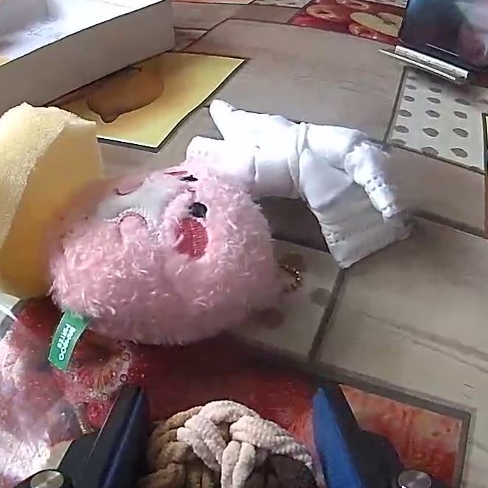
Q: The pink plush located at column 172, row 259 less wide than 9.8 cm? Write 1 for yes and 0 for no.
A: 1
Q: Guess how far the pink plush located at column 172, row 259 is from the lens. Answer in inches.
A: Approx. 4.7 in.
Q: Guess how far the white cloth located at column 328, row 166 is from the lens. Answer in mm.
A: Approx. 145 mm.
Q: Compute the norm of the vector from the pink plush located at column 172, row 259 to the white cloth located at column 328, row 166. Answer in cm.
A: Approx. 6.3 cm.
